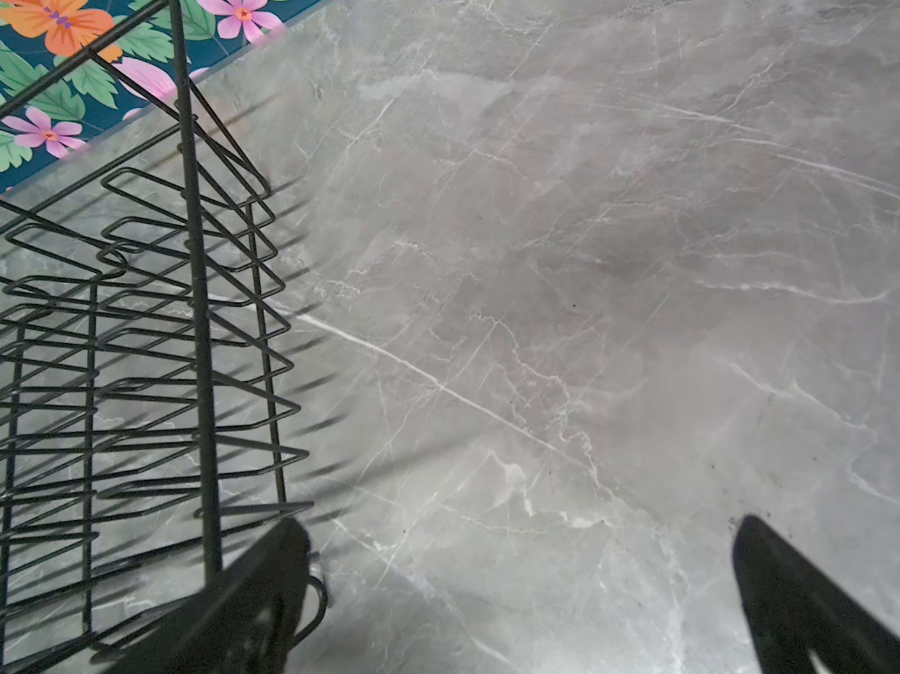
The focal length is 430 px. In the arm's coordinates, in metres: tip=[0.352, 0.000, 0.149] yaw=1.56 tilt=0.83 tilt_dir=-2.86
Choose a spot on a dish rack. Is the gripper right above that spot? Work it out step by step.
Dish rack: at (85, 456)
Going straight down, the gripper lands at: (592, 489)
Offset right in the picture: about -0.357 m
Offset up in the picture: about 0.012 m
Picture right, in the arm's axes = (cos(yaw), sin(yaw)) = (cos(1.56), sin(1.56)) = (0.011, 1.000)
Picture up, in the arm's axes = (-sin(yaw), cos(yaw)) = (-1.000, 0.011)
Move = offset right * picture right + offset up * picture up = -0.357 * (0.011, 1.000) + 0.012 * (-1.000, 0.011) = (-0.016, -0.357) m
Target = tip + move = (0.352, 0.000) + (-0.016, -0.357) = (0.336, -0.357) m
Length of the move = sqrt((-0.016)^2 + (-0.357)^2) = 0.357 m
Lined up (within 0.02 m)? 0.357 >= 0.02, so no
